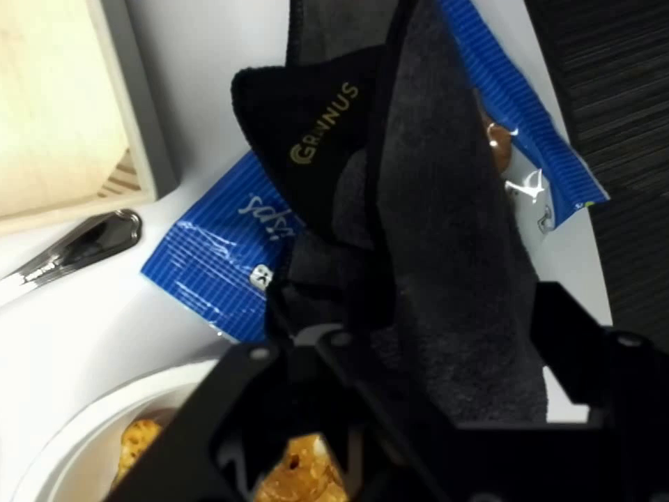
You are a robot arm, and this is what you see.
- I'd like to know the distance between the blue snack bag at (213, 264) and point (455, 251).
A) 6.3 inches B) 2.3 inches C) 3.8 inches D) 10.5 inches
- C)
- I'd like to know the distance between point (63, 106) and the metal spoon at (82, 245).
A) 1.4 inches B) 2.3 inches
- B)
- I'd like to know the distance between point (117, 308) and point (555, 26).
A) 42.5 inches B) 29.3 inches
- A)
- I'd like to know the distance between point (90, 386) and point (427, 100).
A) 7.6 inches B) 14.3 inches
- A)
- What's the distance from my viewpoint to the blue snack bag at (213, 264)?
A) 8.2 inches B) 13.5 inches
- A)
